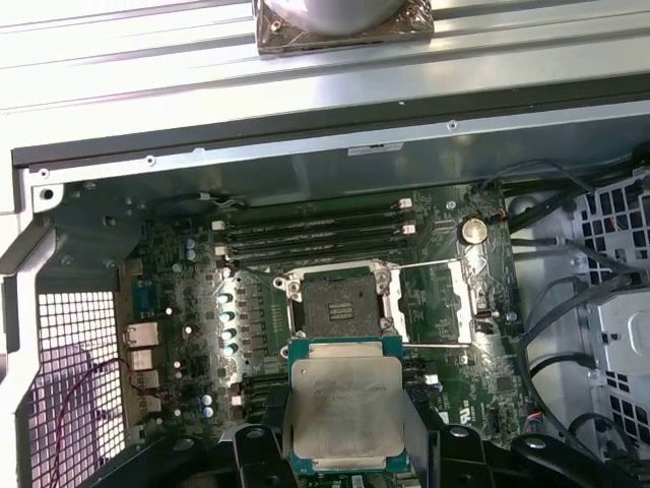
> Depth estimate for the cpu cover @ (432, 299), please. (in cm) Return JSON.
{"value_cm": 32.2}
> depth of the spot at pixel (107, 215)
(in cm) Return JSON.
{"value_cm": 24.4}
> Is the spot at pixel (330, 79) set back farther from the camera than the spot at pixel (531, 332)? Return JSON.
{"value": true}
> The spot at pixel (46, 289) — depth, in cm? Return JSON.
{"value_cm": 22.3}
> From this vantage point, how far off is the spot at pixel (170, 428), in cm? Return JSON.
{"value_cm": 31.2}
> How far back from the lens is the spot at pixel (625, 386), in cm? Return JSON.
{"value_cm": 29.9}
> Estimate the true distance between the cpu cover @ (432, 299) and the spot at pixel (300, 100). (in cm) Return JSON.
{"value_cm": 20.4}
> What depth does the camera see the spot at pixel (300, 100) at, in cm? Return JSON.
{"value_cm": 35.2}
